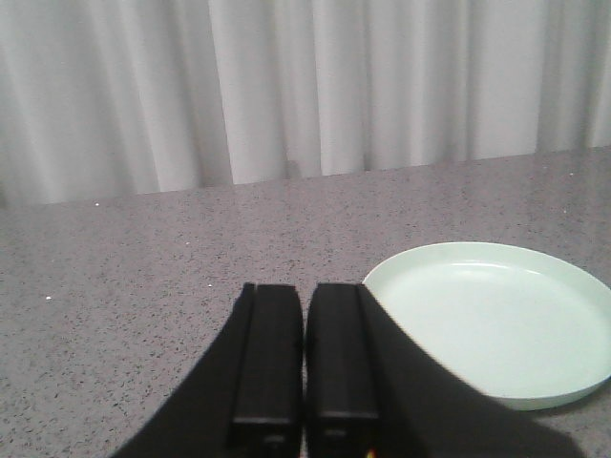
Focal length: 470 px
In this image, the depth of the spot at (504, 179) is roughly 62.5 cm.
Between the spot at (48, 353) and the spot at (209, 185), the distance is 38.4 cm.
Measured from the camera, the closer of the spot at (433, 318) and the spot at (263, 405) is the spot at (263, 405).
